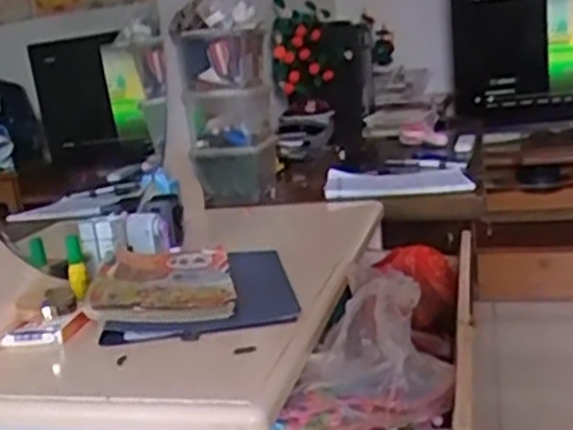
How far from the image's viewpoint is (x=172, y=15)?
5.051 feet

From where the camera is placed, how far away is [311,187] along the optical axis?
7.188 feet

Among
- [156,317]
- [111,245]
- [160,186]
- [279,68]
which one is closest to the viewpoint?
[156,317]

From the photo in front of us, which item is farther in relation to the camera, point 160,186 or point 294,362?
point 160,186

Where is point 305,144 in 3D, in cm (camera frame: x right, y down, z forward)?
(5.4, -20.5, 222.3)

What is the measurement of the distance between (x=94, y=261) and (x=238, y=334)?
37.7 centimetres

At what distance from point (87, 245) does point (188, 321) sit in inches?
13.29

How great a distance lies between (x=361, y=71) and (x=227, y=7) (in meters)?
1.11

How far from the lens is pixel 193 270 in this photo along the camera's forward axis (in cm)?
110.7

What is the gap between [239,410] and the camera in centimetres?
70.5

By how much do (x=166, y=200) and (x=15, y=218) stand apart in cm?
78.8

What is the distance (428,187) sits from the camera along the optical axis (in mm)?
1617

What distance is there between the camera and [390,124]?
242.8 cm

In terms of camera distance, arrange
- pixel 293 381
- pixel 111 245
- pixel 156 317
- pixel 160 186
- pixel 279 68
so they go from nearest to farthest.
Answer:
pixel 293 381, pixel 156 317, pixel 111 245, pixel 160 186, pixel 279 68

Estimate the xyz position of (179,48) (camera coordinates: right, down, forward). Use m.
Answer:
(-0.221, -0.344, 1.563)

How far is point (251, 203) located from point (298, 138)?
1.879 feet

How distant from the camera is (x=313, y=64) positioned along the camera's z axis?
2.38 m

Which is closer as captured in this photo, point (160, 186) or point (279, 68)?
point (160, 186)

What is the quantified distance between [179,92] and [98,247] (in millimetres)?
510

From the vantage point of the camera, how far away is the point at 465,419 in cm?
70.8

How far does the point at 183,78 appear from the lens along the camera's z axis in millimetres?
1577

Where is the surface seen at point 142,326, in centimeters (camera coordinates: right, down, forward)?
(-17.6, 13.6, 91.9)

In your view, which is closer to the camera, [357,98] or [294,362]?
[294,362]
